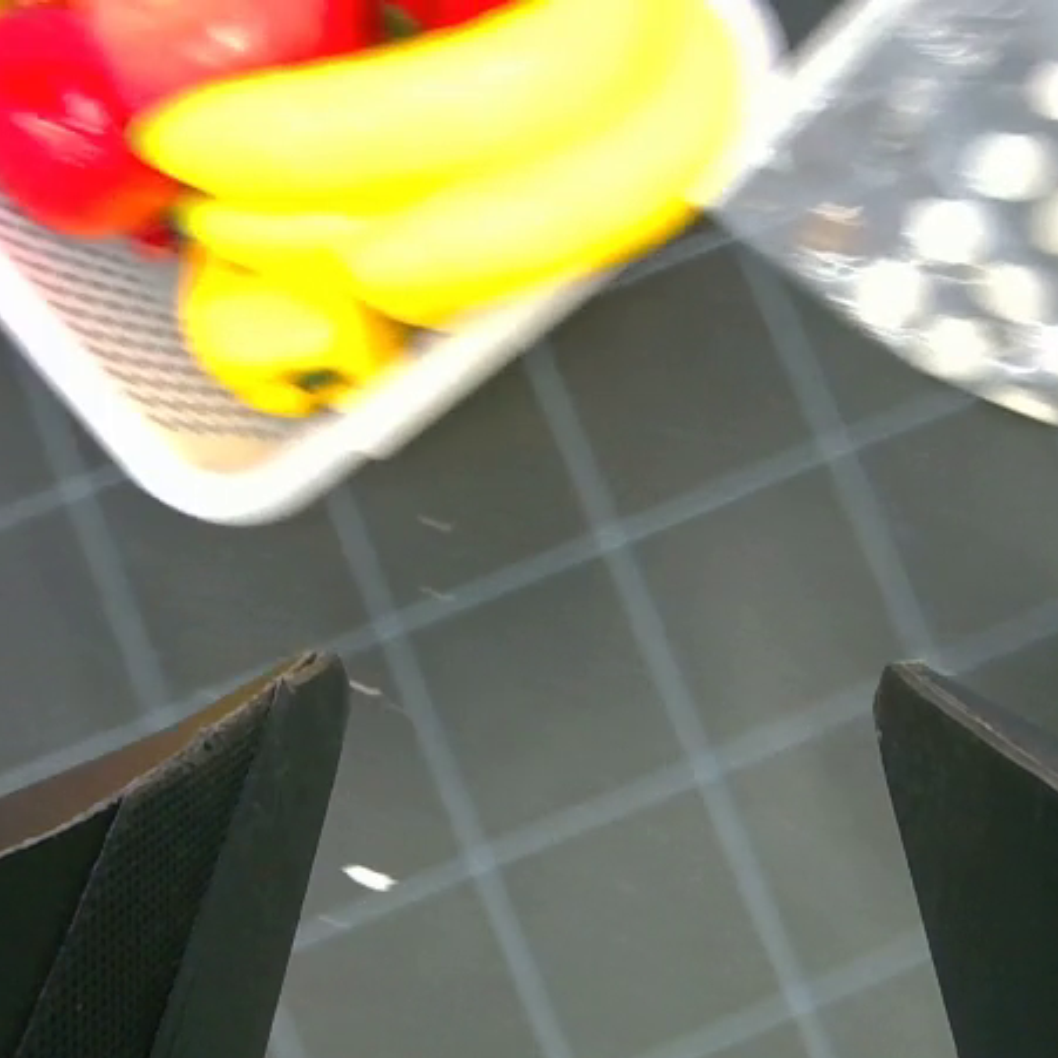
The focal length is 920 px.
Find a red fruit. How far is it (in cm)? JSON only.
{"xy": [43, 106], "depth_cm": 29.7}
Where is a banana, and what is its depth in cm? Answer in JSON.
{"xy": [376, 127], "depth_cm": 24.7}
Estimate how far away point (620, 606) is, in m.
0.404
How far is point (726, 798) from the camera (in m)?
0.400
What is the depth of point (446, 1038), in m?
0.389
